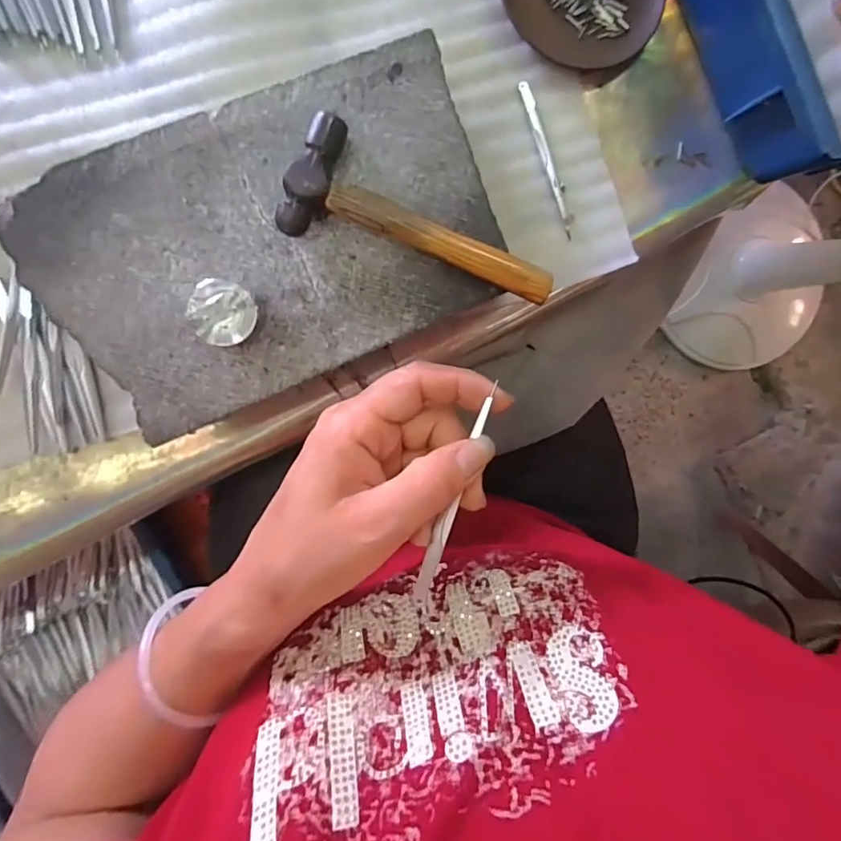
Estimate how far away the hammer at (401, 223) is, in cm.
27.4
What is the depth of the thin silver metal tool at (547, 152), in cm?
34.8
